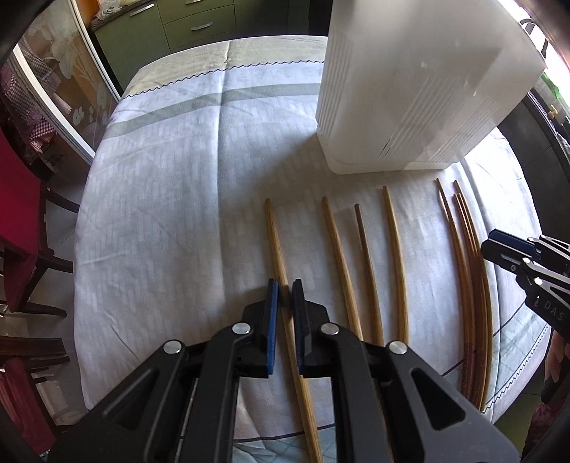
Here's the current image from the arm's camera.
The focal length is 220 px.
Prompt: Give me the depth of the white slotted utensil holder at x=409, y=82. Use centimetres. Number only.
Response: 6.9

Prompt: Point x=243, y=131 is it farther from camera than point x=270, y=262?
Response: Yes.

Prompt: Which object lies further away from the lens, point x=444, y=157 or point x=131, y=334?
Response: point x=444, y=157

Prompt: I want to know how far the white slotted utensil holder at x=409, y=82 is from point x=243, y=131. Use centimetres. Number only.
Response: 13.1

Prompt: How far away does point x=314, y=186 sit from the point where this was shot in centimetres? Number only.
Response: 14.9

